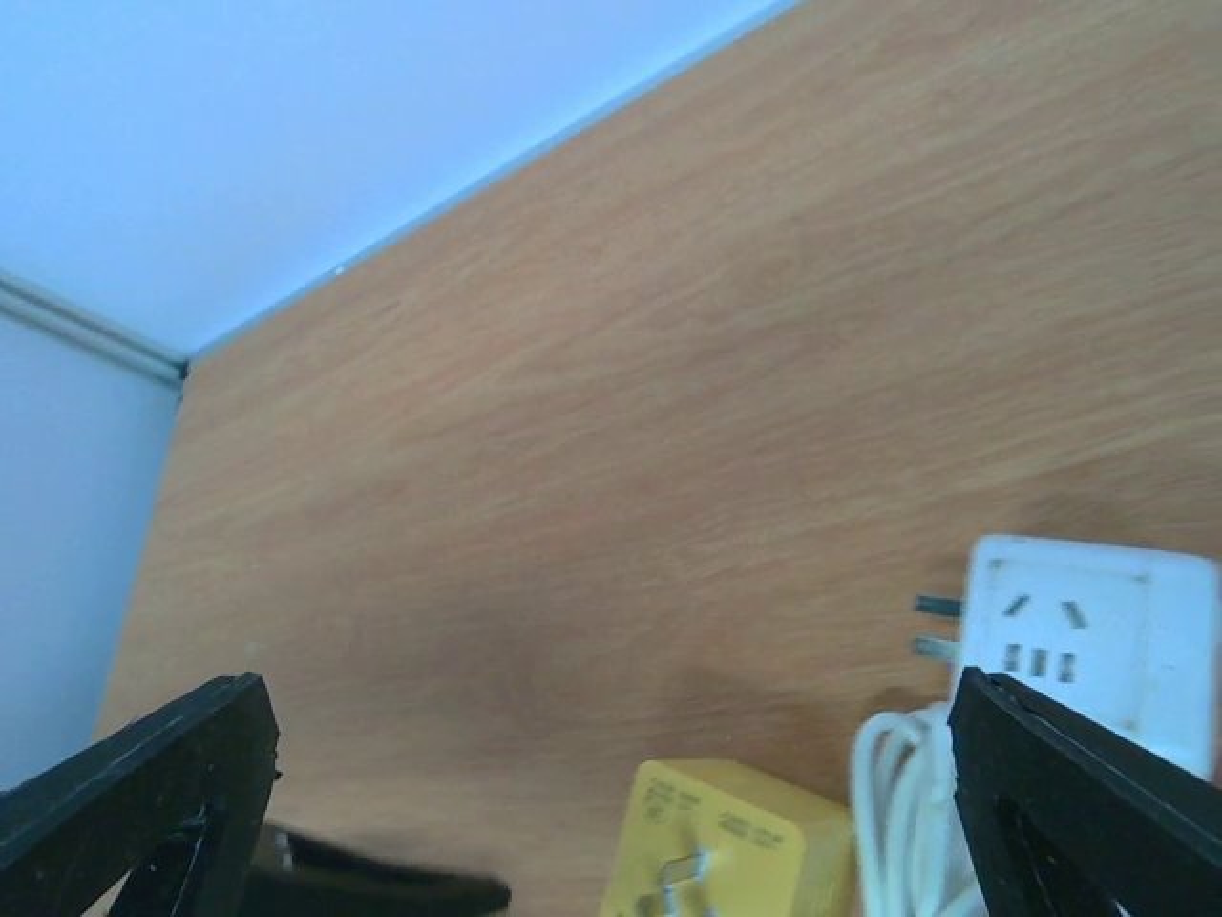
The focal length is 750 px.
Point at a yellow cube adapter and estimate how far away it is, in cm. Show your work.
Location: (728, 841)
Opposite edges: (621, 837), (852, 837)
Span in the image = 852 − 621 = 231 px
Actual span ≈ 7.4 cm
Distance = focal length × actual span / span in the image = 750 × 7.4 / 231 = 24.0 cm
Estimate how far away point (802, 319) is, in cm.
35.1
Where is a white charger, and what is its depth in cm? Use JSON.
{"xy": [1100, 625], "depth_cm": 19.2}
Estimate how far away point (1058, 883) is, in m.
0.078
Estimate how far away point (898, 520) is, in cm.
29.0
